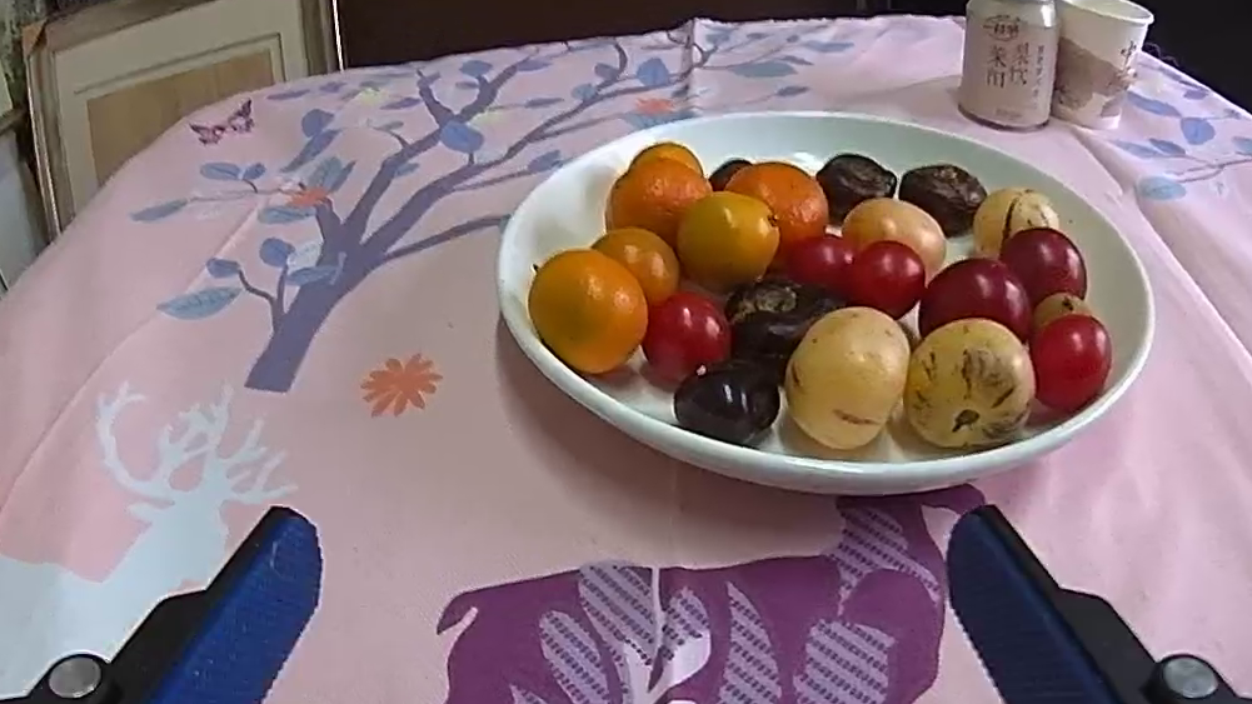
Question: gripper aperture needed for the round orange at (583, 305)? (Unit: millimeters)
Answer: 39 mm

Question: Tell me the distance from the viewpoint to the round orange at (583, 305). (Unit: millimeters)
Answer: 237 mm

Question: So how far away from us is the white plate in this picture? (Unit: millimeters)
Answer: 328 mm

